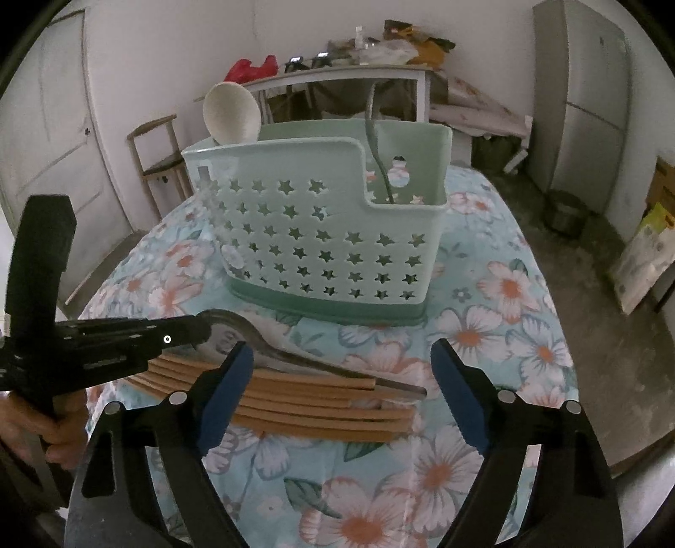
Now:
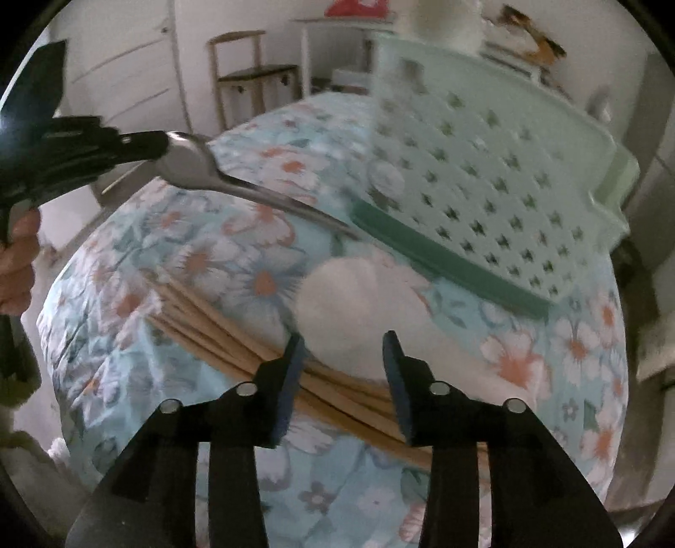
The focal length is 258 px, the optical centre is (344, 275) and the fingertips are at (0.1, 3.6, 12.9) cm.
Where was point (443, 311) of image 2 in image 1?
[301, 347]
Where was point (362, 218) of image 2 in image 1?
[232, 290]
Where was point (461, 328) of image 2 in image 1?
[319, 356]
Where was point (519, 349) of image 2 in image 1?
[385, 359]
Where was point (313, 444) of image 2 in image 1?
[216, 465]
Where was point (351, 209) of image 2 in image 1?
[229, 284]
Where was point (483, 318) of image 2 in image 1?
[341, 343]
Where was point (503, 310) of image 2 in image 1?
[368, 327]
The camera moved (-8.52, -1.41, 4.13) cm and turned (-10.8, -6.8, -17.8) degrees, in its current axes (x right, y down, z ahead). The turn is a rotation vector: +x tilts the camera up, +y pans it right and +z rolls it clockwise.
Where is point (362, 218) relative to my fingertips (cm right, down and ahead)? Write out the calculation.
Match in image 1: (232, 290)
Lens distortion: too large to triangulate
Depth by eye: about 19.1 cm
Right of the camera = (x - centre x) * depth / focal length = (362 - 344) * 19.1 / 258 = 1.3 cm
Down from the camera = (y - centre y) * depth / focal length = (218 - 275) * 19.1 / 258 = -4.2 cm
Offset = (right, down, depth) - fingertips = (1.3, -4.2, 19.1) - (0.1, 3.6, 12.9) = (1.2, -7.8, 6.2) cm
Would the fingertips close on that exact spot? no
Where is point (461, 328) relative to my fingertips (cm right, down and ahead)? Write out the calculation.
Match in image 1: (319, 356)
Lens distortion: too large to triangulate
Depth by eye: about 15.3 cm
Right of the camera: about 7.6 cm
Down from the camera: about 3.4 cm
Offset = (right, down, depth) - fingertips = (7.6, 3.4, 15.3) - (0.1, 3.6, 12.9) = (7.5, -0.2, 2.4) cm
Would the fingertips close on that exact spot? no
